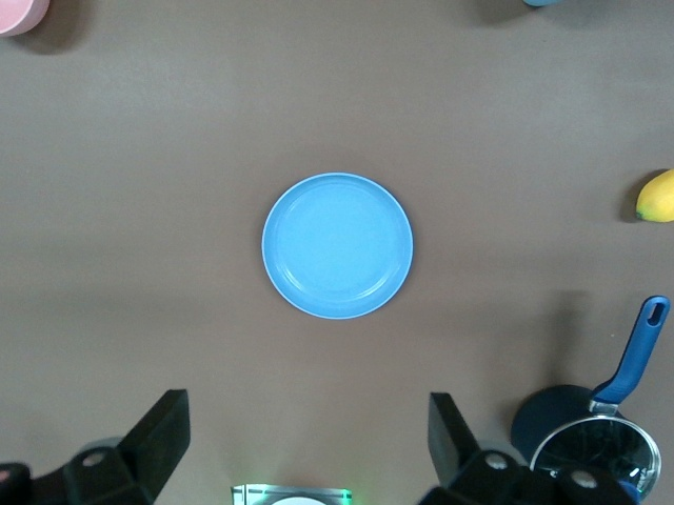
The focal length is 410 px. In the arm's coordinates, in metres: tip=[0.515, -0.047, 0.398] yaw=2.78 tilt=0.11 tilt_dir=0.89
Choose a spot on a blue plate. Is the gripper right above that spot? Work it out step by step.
Blue plate: at (338, 231)
Going straight down, the gripper lands at: (338, 233)
Gap right in the image ≈ -0.001 m
Gap up in the image ≈ 0.002 m
Image right, in the arm's axes = (cos(yaw), sin(yaw)) = (cos(2.78), sin(2.78)) = (-0.935, 0.354)
Image up, in the arm's axes = (-sin(yaw), cos(yaw)) = (-0.354, -0.935)
Move = gap right × image right + gap up × image up = -0.001 × (-0.935, 0.354) + 0.002 × (-0.354, -0.935) = (0.000, -0.002) m
Target = tip + move = (0.515, -0.047) + (0.000, -0.002) = (0.515, -0.049) m
Distance to move = √(0.000² + (-0.002)²) = 0.002 m
Lined up (within 0.02 m)? 0.002 < 0.02, so yes
